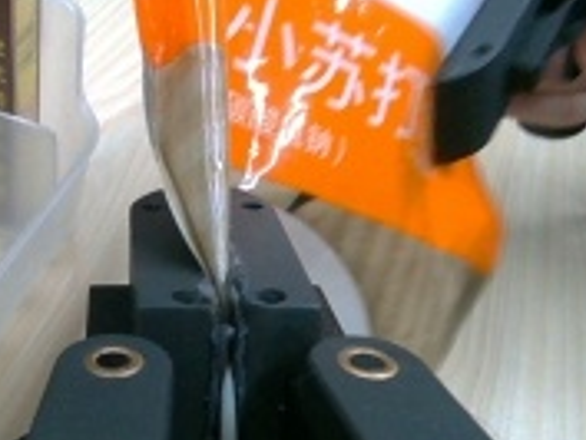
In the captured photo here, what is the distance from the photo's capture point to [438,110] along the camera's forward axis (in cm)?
19.5

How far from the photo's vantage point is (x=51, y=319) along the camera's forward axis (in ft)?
0.84

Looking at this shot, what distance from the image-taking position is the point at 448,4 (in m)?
0.20

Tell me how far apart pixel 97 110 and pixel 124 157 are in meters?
0.04

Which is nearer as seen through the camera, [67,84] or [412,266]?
[67,84]

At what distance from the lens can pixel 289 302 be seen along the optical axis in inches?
3.34

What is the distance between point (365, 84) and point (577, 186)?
27.3 centimetres

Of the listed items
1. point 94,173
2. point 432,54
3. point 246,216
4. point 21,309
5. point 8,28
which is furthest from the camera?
point 94,173

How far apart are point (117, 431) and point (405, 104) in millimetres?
144

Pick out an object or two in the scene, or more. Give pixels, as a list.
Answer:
- clear plastic bin (11, 173)

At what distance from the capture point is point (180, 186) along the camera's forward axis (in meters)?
0.09

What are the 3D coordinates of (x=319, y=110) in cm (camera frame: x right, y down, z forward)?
(0.5, -2.6, 17.3)

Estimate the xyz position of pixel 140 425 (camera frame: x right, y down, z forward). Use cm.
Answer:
(-1.3, 1.8, 6.1)

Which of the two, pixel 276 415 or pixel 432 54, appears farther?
pixel 432 54

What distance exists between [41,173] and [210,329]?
0.19 meters

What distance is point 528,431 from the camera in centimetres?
28.7

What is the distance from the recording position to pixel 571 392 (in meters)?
0.31

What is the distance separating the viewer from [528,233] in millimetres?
377
